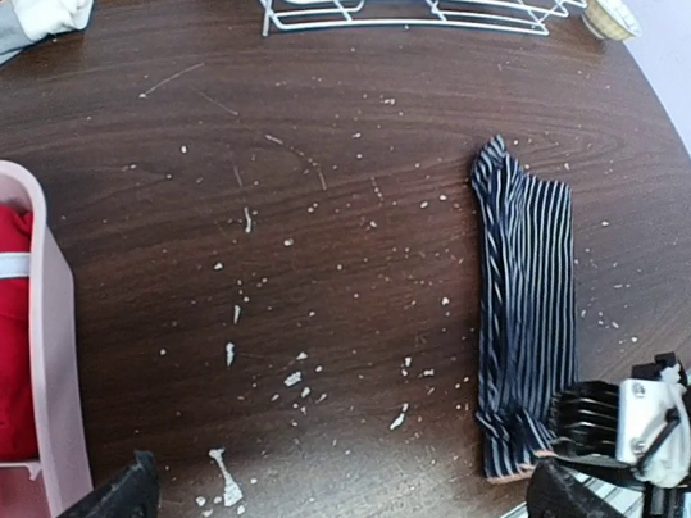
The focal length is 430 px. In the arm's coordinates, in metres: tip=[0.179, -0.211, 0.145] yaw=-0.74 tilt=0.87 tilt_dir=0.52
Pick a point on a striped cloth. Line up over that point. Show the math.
Striped cloth: at (528, 327)
Where the gripper would land: (259, 454)
Offset right in the picture ≈ 0.188 m
Offset up in the picture ≈ 0.083 m
Picture right, in the arm's axes = (cos(yaw), sin(yaw)) = (cos(-0.74), sin(-0.74)) = (0.738, -0.674)
Picture up, in the arm's axes = (-sin(yaw), cos(yaw)) = (0.674, 0.738)
Move = offset right × picture right + offset up × picture up = 0.188 × (0.738, -0.674) + 0.083 × (0.674, 0.738) = (0.195, -0.065) m
New position = tip + move = (0.179, -0.211) + (0.195, -0.065) = (0.374, -0.276) m
Length of the move = √(0.195² + (-0.065)²) = 0.206 m
Lined up before moving (within 0.02 m)? 0.206 ≥ 0.02, so no
